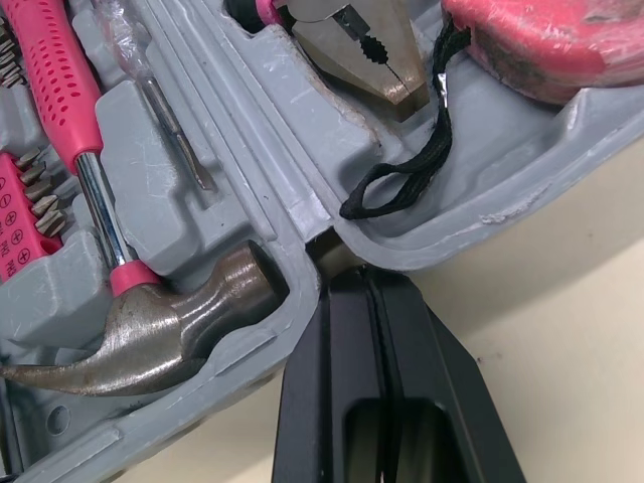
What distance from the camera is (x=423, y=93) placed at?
0.09m

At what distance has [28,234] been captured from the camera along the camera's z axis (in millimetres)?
118

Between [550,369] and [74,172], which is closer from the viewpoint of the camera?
[550,369]

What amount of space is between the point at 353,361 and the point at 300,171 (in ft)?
0.17

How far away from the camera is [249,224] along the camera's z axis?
0.334 ft

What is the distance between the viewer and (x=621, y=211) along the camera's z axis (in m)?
0.09

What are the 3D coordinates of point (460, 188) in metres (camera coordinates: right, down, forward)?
(0.032, -0.013, 0.094)

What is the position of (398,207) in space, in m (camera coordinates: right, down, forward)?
(0.017, -0.008, 0.090)

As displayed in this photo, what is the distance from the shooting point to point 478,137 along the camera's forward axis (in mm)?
96

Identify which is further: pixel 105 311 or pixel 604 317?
pixel 105 311

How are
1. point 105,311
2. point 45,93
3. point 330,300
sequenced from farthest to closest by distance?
point 45,93, point 105,311, point 330,300

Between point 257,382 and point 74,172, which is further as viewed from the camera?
point 74,172

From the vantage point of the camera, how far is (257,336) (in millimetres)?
87

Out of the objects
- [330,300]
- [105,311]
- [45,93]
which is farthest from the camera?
[45,93]

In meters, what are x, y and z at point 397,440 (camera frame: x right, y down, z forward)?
(0.011, 0.030, 0.061)

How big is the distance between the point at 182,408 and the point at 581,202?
10.1 centimetres

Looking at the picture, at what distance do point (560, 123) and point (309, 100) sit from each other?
0.06m

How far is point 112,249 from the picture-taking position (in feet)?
0.36

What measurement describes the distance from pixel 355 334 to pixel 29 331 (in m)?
0.10

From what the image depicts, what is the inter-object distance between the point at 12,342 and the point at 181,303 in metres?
0.06

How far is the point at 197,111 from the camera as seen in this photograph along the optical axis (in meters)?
0.11

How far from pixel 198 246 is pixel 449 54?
81mm

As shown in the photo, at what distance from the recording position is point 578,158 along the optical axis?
75 millimetres
